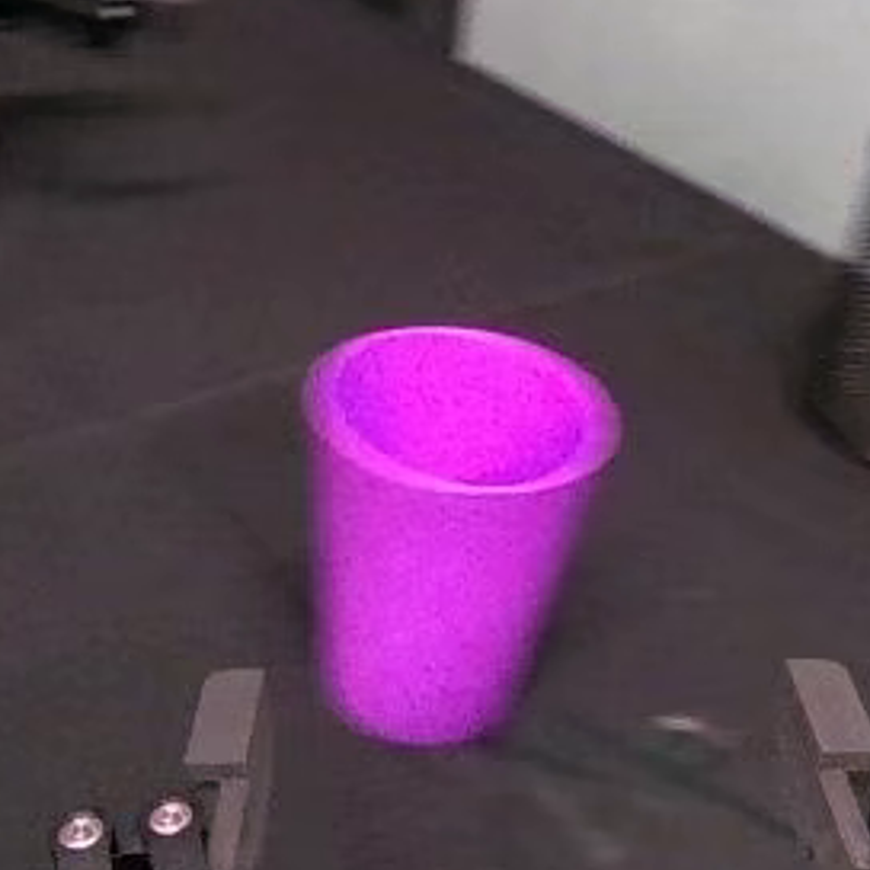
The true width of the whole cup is 5.7 cm.
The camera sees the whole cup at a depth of 25.0 cm.
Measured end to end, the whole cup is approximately 9.7 cm.
